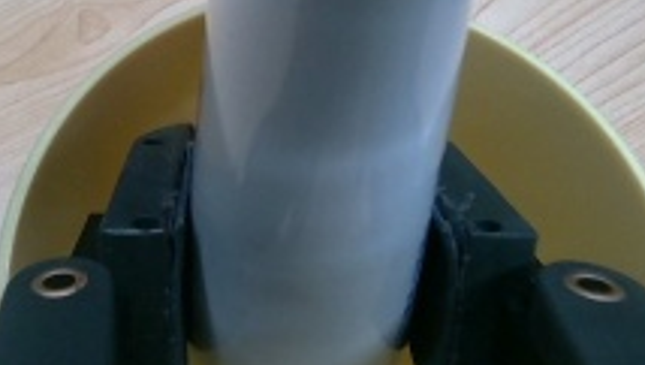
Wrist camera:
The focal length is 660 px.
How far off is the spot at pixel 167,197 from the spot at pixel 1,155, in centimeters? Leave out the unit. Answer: 13.2
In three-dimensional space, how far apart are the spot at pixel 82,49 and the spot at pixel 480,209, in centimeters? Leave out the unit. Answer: 16.8
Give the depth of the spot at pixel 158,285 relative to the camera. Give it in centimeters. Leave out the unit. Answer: 7.5
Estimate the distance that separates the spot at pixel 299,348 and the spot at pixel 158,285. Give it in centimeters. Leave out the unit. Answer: 1.8
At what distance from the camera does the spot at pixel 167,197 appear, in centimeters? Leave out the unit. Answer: 8.1
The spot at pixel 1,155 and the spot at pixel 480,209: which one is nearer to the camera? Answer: spot at pixel 480,209
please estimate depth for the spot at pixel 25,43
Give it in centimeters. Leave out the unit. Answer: 20.7
